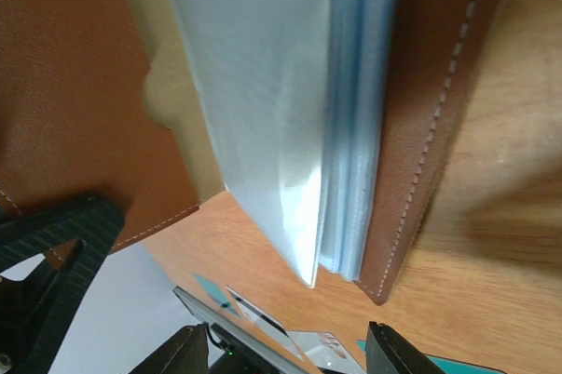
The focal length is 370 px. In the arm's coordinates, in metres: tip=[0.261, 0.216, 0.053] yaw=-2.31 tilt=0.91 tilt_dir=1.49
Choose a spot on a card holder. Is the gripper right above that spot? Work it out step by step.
Card holder: pixel (441, 30)
Spot straight below the gripper: (382, 247)
Offset right in the image ≈ -0.005 m (measured parallel to the ground, though from here the point appears right of the landing spot)
Offset up in the image ≈ 0.065 m
Image right, in the arm's axes = (cos(yaw), sin(yaw)) = (cos(-2.31), sin(-2.31)) = (-0.674, -0.739)
Image up, in the arm's axes = (-sin(yaw), cos(yaw)) = (0.739, -0.674)
Move = offset right · image right + offset up · image up = -0.005 · (-0.674, -0.739) + 0.065 · (0.739, -0.674) = (0.051, -0.040) m
Goal = tip + move = (0.261, 0.216) + (0.051, -0.040) = (0.312, 0.176) m
Distance to move = √(0.051² + (-0.040)²) = 0.065 m
Lined up (within 0.02 m)? 0.065 ≥ 0.02, so no
